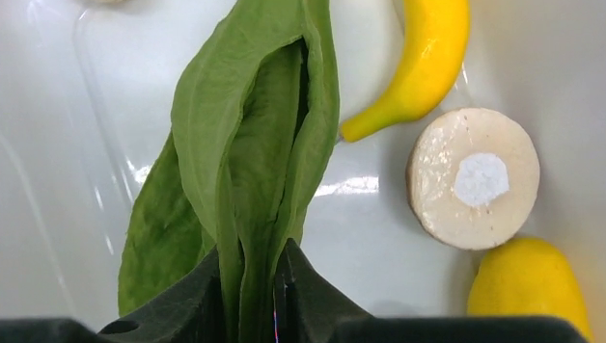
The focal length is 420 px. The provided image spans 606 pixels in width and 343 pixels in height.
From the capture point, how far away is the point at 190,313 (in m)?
0.077

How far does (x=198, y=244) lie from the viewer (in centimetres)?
15.9

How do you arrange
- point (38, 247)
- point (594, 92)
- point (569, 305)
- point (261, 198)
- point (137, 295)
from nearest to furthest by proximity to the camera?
point (261, 198), point (137, 295), point (594, 92), point (569, 305), point (38, 247)

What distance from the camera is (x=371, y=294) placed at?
0.265m

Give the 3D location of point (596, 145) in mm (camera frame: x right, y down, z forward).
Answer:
(137, -12, 205)

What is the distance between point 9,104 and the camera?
244 millimetres

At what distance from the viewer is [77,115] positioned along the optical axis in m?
0.248

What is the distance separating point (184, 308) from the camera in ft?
0.264

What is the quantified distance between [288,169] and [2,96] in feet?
0.709

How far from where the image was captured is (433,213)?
23.2cm

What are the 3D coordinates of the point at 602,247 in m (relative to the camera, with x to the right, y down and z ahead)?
(0.151, 0.039, 0.218)

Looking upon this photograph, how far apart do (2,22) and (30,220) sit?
0.121 metres

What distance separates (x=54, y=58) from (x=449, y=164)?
0.784ft

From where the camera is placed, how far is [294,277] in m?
0.100

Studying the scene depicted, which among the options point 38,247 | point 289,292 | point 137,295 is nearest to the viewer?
point 289,292

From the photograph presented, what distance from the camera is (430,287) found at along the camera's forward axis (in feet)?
0.881

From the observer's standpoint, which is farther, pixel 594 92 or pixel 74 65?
pixel 74 65

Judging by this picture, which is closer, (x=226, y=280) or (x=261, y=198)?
(x=226, y=280)

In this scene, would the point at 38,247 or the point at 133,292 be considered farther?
the point at 38,247

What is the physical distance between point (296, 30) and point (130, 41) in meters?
0.152

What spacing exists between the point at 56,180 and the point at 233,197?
0.185m

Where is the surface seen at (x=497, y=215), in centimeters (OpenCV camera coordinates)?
(10.7, 2.4, 23.6)

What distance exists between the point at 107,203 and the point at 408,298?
19.8 cm
